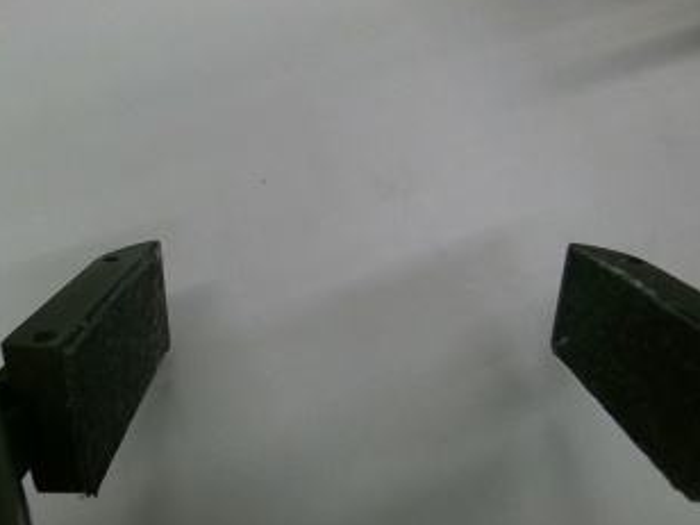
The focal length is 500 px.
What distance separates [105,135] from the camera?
0.118 meters

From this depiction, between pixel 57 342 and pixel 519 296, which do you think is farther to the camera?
pixel 519 296

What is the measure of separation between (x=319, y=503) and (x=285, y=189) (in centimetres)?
7.0

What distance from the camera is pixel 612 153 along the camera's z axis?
131 mm

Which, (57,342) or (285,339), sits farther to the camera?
(285,339)

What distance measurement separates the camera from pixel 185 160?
118 mm

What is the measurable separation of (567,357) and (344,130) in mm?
72

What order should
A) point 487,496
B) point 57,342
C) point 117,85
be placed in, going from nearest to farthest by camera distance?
point 57,342 → point 487,496 → point 117,85

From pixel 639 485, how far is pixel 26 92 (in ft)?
0.553

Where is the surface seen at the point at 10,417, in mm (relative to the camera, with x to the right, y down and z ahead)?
(-43, 19, 59)

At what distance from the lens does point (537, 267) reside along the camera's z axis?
4.68 inches

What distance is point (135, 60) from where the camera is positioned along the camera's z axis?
12.5 cm

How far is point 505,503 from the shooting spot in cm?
10.2

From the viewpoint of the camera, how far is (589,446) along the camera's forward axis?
10.8 cm

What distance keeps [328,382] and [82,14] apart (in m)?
0.118

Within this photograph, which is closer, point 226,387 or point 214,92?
point 226,387

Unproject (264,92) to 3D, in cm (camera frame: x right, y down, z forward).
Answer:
(-2.2, -4.4, 12.6)

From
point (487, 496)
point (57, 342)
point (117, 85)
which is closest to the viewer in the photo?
point (57, 342)

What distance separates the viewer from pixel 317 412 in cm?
10.4

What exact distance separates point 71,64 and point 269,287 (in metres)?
0.080

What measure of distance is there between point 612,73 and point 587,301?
0.082 meters

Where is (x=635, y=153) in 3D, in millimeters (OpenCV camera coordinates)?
(72, -28, 131)

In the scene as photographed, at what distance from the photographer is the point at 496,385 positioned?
0.110m
